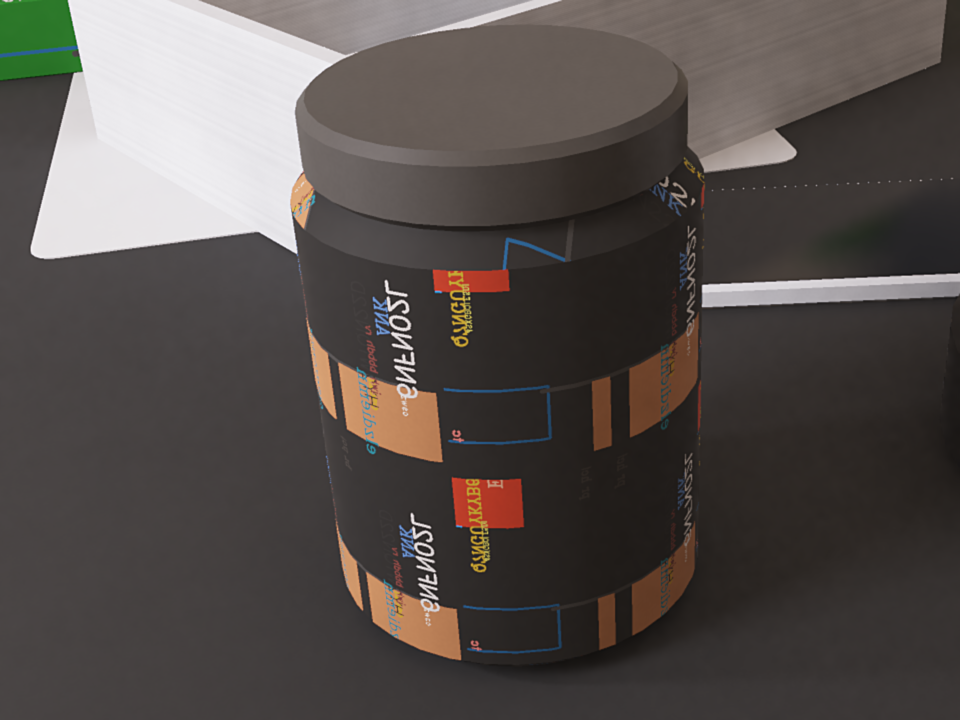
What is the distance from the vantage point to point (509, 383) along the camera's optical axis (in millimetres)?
251

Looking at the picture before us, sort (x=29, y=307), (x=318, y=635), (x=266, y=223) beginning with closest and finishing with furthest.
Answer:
(x=318, y=635) → (x=29, y=307) → (x=266, y=223)

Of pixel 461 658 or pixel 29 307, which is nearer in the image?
pixel 461 658

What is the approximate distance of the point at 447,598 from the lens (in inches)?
11.01

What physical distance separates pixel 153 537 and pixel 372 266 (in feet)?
0.417

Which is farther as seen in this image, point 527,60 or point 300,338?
point 300,338

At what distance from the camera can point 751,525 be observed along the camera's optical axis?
1.081ft

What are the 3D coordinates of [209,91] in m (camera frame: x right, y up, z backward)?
(-0.094, 0.093, -0.483)

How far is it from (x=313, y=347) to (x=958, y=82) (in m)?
0.395

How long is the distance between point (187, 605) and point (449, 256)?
0.402 feet

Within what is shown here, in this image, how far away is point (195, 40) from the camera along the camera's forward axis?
0.477 m

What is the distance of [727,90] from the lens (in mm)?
519

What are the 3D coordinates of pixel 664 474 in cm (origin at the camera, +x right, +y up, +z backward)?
(3.7, -2.3, -27.7)

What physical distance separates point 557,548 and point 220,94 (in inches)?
10.38

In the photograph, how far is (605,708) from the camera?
281 mm

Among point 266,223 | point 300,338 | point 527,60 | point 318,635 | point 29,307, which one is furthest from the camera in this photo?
point 266,223

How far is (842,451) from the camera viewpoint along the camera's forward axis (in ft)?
1.159

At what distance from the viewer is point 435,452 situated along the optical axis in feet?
0.858

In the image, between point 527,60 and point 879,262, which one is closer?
point 527,60

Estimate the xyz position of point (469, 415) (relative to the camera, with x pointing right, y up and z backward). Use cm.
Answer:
(-0.2, -1.0, -25.5)

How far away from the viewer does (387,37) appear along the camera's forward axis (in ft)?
2.131

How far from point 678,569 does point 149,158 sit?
33.0 cm

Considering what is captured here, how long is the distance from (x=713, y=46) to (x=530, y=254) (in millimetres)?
292
